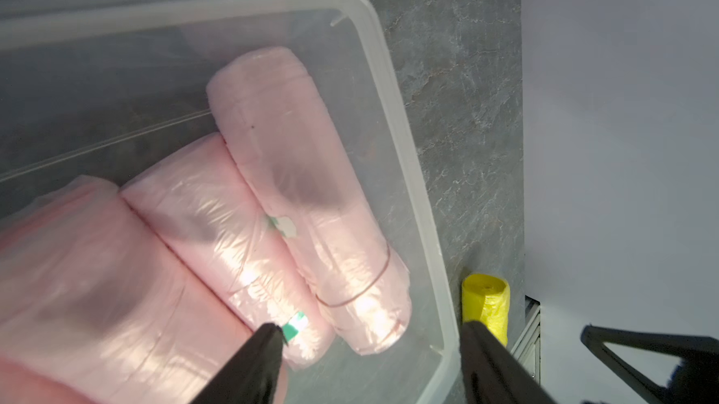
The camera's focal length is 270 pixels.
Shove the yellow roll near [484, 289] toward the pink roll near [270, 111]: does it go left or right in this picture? Left.
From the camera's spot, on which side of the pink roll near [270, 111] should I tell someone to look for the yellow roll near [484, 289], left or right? Right.
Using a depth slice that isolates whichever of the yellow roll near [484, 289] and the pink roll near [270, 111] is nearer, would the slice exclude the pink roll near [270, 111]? No.
